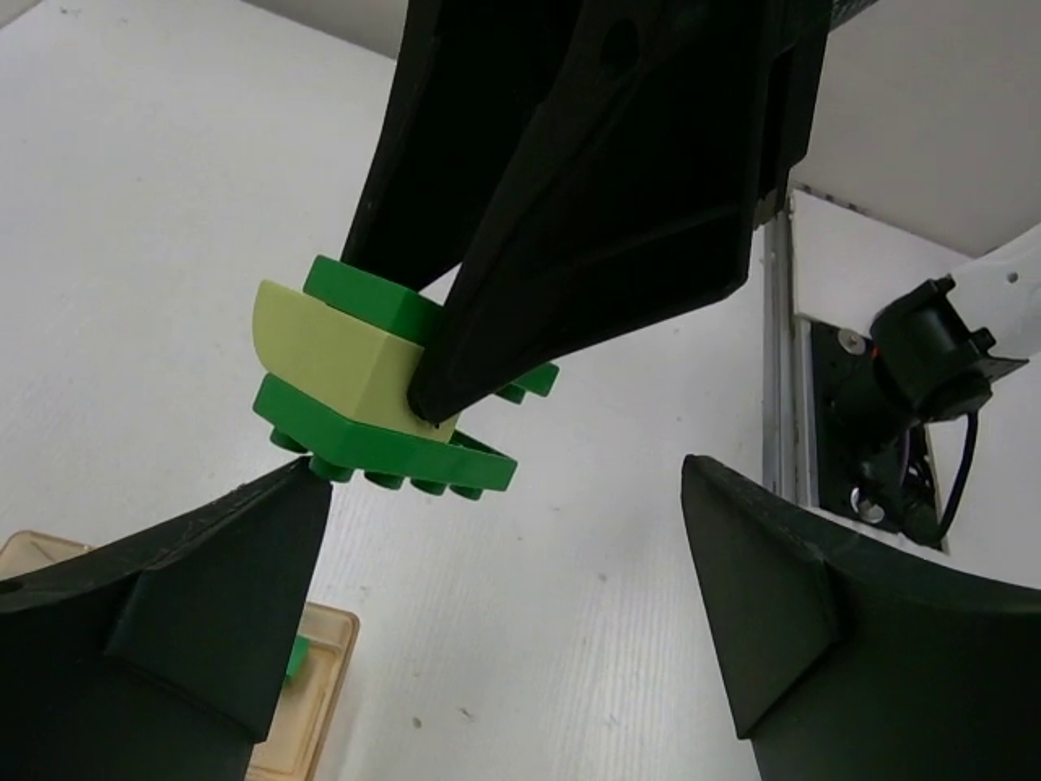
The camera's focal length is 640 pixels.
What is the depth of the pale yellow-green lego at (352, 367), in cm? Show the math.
Physical span ≈ 1.8 cm
Edge pixels: (333, 409), (371, 326)
Apparent span = √((371 − 333)² + (409 − 326)²) = 91 px
Distance = focal length × physical span ÷ apparent span = 640 × 1.8 ÷ 91 = 12.7 cm
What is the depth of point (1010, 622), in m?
0.05
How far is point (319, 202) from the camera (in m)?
0.51
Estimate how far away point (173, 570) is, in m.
0.09
